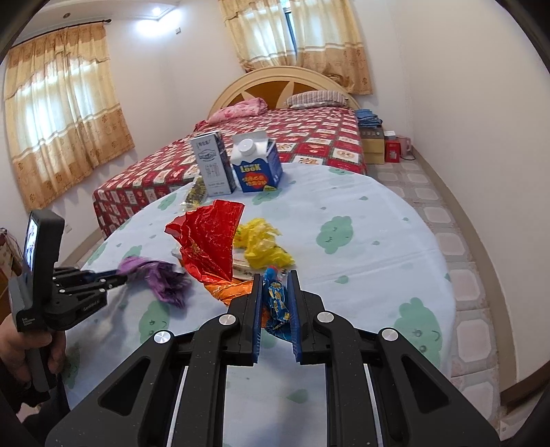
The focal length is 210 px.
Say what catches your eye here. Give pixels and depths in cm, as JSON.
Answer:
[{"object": "blue twisted wrapper", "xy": [277, 303], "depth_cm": 10.5}, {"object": "crumpled red foil wrapper", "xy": [211, 241], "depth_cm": 15.9}]

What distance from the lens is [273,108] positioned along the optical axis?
2.270 m

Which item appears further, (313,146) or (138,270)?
(313,146)

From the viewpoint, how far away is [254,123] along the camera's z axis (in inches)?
54.93

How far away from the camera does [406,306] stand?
0.147m

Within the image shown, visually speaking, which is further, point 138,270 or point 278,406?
point 138,270

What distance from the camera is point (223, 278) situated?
15.3 cm

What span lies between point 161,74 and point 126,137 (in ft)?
3.827

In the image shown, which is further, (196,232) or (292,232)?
(292,232)

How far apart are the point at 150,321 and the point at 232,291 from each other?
14.3cm

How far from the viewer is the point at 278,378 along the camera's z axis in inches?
5.06

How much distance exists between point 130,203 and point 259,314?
1.135m

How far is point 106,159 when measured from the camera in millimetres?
1745

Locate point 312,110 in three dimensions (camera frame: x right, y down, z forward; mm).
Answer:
(333, -957, 1563)

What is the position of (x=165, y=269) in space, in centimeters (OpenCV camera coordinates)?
(-12.7, 5.2, 22.6)

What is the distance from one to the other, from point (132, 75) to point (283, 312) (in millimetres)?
3177

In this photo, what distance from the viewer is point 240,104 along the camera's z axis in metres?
2.107

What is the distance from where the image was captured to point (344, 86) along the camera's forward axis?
6.160ft
